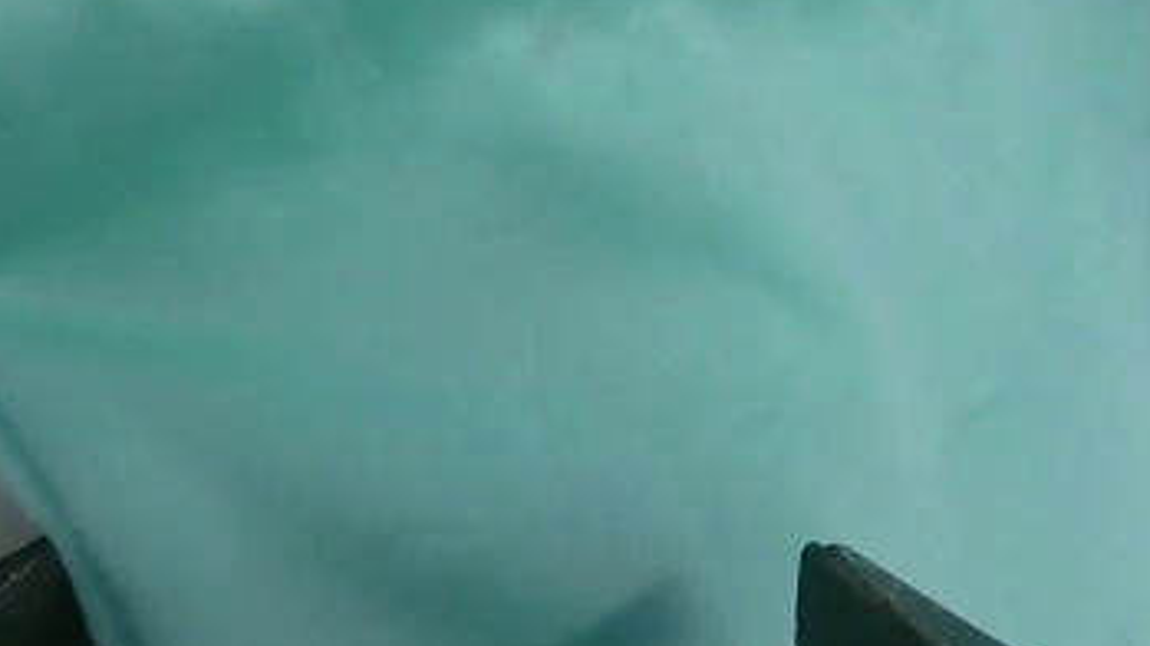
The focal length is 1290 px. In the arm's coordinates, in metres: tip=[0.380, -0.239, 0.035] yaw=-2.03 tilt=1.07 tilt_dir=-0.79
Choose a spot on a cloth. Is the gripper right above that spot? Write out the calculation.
Cloth: at (462, 176)
Spot straight below the gripper: (419, 570)
Gap right in the picture ≈ 0.005 m
Gap up in the picture ≈ 0.048 m
Picture right, in the arm's axes = (cos(yaw), sin(yaw)) = (cos(-2.03), sin(-2.03)) = (-0.443, -0.896)
Picture up, in the arm's axes = (-sin(yaw), cos(yaw)) = (0.896, -0.443)
Move = gap right * picture right + gap up * picture up = 0.005 * (-0.443, -0.896) + 0.048 * (0.896, -0.443) = (0.041, -0.026) m
New position = tip + move = (0.380, -0.239) + (0.041, -0.026) = (0.421, -0.265) m
Distance to move = sqrt(0.041^2 + (-0.026)^2) = 0.049 m
Lined up (within 0.02 m)? 0.049 >= 0.02, so no
